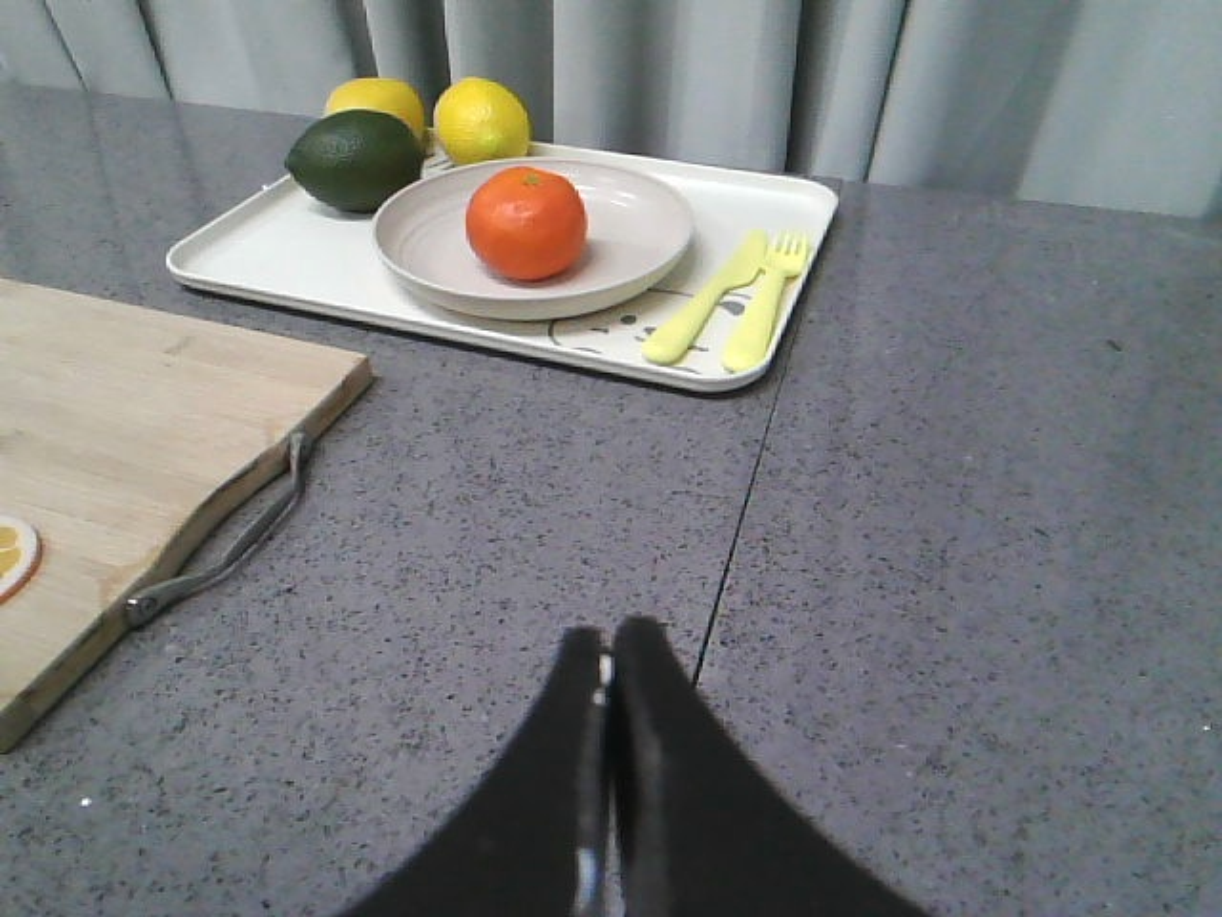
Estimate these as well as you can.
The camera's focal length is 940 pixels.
Do you think the white tray or the wooden cutting board is closer to the camera?
(A) the wooden cutting board
(B) the white tray
(A) the wooden cutting board
Set the gripper width for the orange @ x=527, y=211: how wide is it?
(A) 0.041 m
(B) 0.070 m
(B) 0.070 m
Which lies at the greater depth: the off-white plate or the orange @ x=527, y=211?
(A) the off-white plate
(B) the orange
(A) the off-white plate
